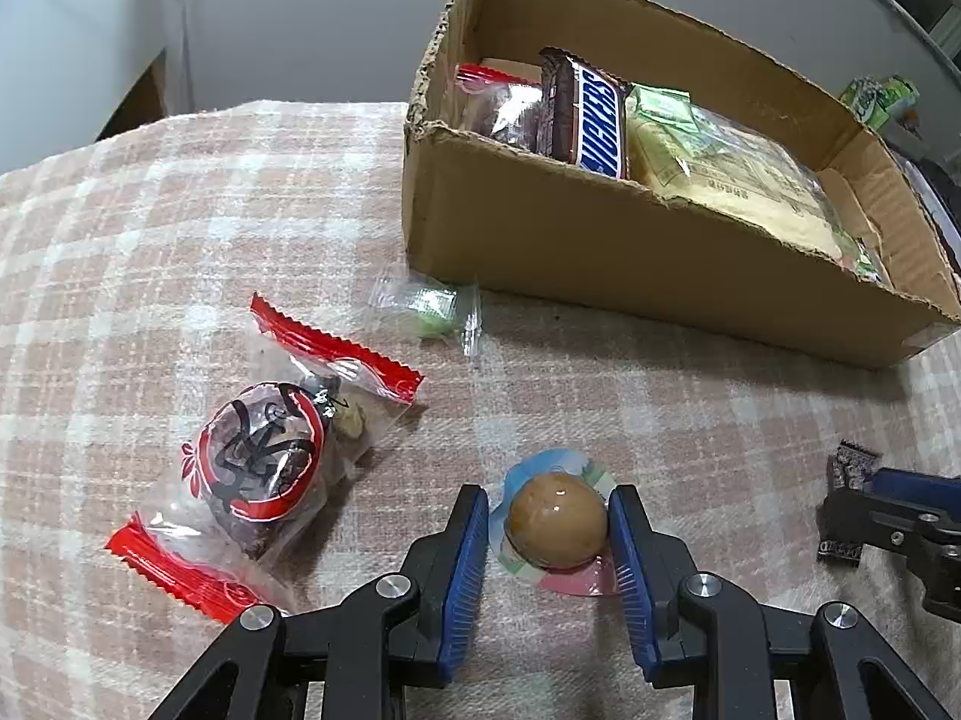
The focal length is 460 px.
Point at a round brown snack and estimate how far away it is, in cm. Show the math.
Position in the image: (555, 515)
Endpoints: (521, 487), (593, 558)
Apparent span = √((593 - 521)² + (558 - 487)²) = 101 px
True span ≈ 2.8 cm
Depth = focal length · true span / apparent span = 460 · 2.8 / 101 = 12.8 cm
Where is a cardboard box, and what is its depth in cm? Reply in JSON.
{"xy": [501, 217], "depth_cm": 11.8}
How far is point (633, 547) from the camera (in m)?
0.094
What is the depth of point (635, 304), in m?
0.161
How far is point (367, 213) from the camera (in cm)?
15.5
